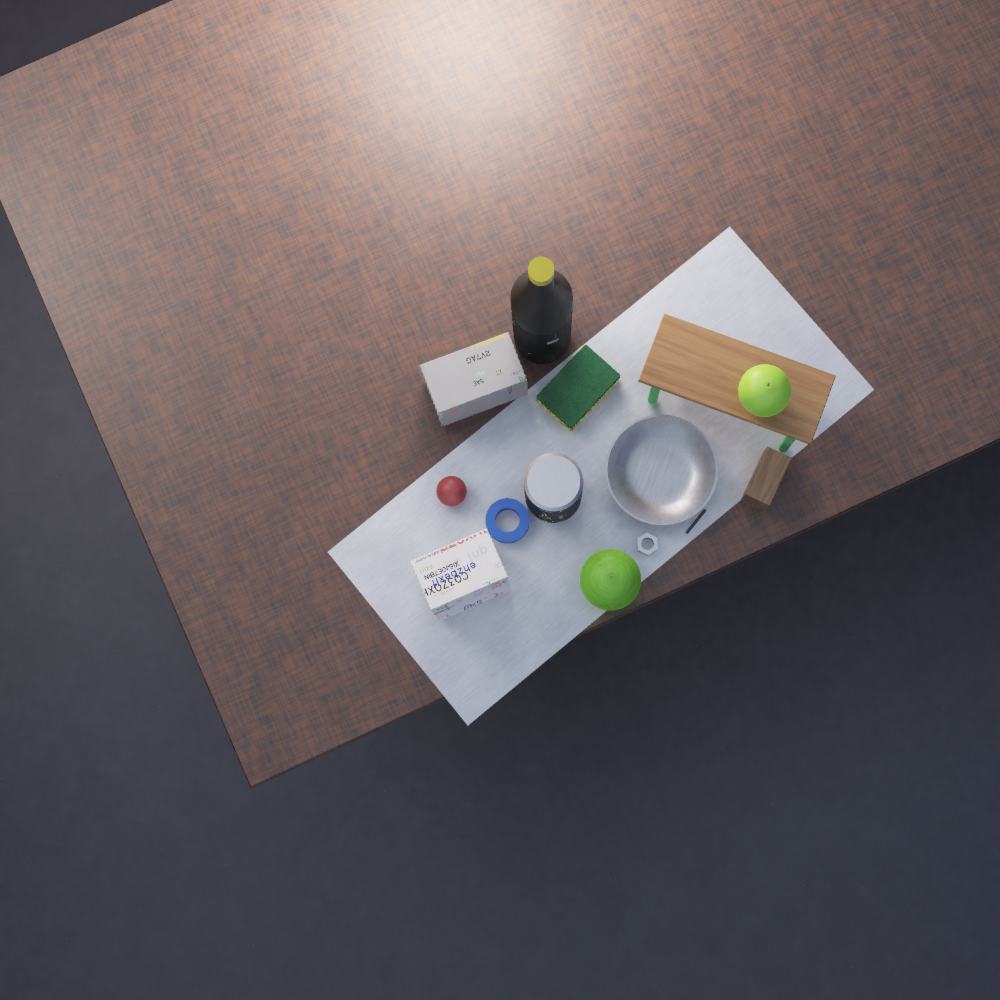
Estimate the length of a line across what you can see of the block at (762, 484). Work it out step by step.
Real span: about 7.5 cm
Opposite edges: (753, 505), (778, 452)
Apparent span = sqrt((778 - 753)^2 + (505 - 452)^2) = 59 px
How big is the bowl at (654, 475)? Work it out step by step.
Real span: about 14.3 cm
Opposite edges: (622, 508), (700, 430)
Apparent span = sqrt((700 - 622)^2 + (508 - 430)^2) = 110 px
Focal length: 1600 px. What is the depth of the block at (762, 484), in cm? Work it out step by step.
Depth = focal length * real span / apparent span = 1600 * 7.5 / 59 = 203.4 cm
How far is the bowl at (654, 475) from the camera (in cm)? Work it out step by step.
Depth = focal length * real span / apparent span = 1600 * 14.3 / 110 = 208.0 cm
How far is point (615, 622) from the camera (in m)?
3.009
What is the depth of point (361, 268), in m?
2.155
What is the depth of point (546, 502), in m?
1.987
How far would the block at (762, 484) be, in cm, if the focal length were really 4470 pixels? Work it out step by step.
Depth = focal length * real span / apparent span = 4470 * 7.5 / 59 = 568.2 cm
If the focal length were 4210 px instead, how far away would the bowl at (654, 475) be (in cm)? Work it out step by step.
Depth = focal length * real span / apparent span = 4210 * 14.3 / 110 = 547.3 cm
